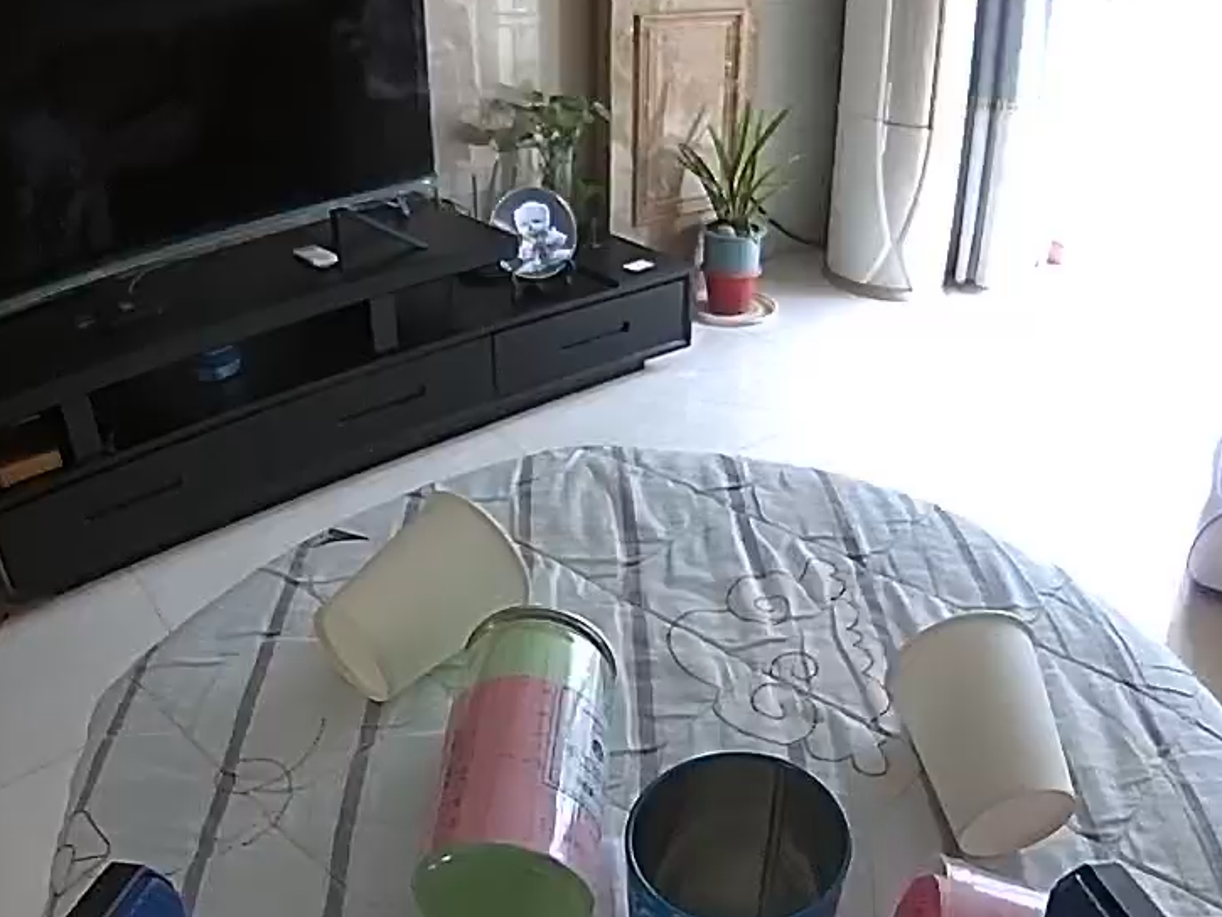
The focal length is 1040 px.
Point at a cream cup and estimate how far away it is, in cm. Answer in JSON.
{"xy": [423, 594], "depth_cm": 47.5}
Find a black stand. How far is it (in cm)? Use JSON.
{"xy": [223, 407], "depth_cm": 172.4}
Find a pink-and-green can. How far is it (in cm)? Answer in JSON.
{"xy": [519, 788], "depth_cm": 36.5}
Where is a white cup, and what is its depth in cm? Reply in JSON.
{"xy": [981, 732], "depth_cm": 40.3}
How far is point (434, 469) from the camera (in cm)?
197.7
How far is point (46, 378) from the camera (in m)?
1.502
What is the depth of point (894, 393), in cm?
228.0
